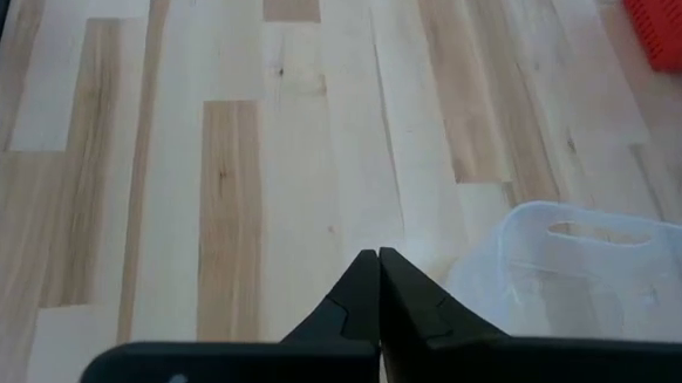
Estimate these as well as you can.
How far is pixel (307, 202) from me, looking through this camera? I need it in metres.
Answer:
Around 0.259 m.
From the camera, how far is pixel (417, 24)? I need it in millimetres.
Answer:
Around 331 mm.
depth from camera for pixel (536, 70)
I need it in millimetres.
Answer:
Around 327 mm.
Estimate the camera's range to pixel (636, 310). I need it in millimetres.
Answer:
Around 256 mm.
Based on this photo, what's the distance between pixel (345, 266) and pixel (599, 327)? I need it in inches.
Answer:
Around 6.8 in.
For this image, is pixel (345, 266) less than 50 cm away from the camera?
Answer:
Yes.
